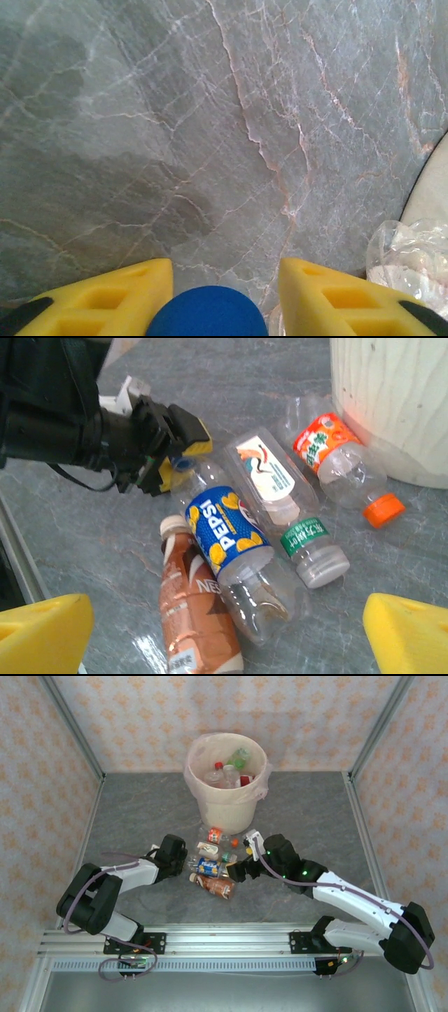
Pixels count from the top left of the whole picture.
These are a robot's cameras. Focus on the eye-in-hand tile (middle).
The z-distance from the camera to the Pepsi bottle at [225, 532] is 238 millimeters.
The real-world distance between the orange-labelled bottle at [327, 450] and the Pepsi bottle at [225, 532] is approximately 119 millimeters.
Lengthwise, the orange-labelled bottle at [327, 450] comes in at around 159 millimeters.
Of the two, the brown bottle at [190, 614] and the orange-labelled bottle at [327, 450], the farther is the orange-labelled bottle.
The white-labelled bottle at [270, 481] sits 248 millimeters from the camera.
